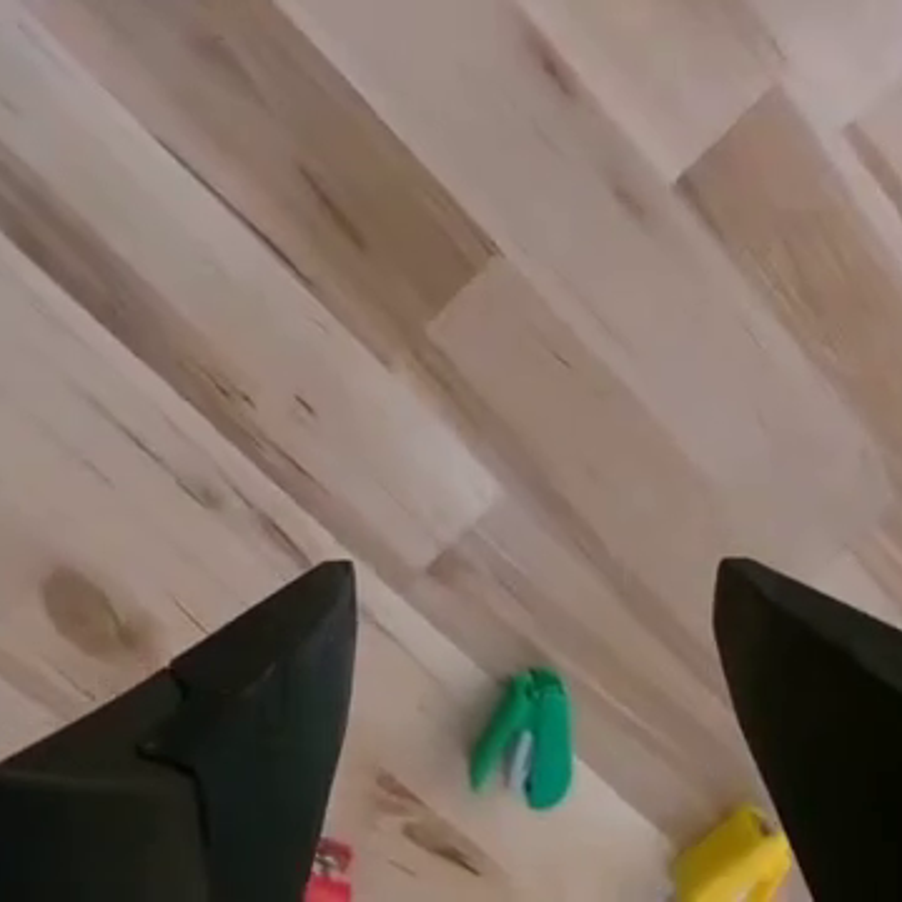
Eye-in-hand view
Suppose the green stapler at (527, 735) stays put and the yellow stapler at (732, 860) gets nudged toward it. Seen from the camera, does the yellow stapler at (732, 860) slide left or right? -> Left
If the yellow stapler at (732, 860) were pushed sideways until it fit snugly against the green stapler at (527, 735), which way would it travel in the photo, left or right? -> Left
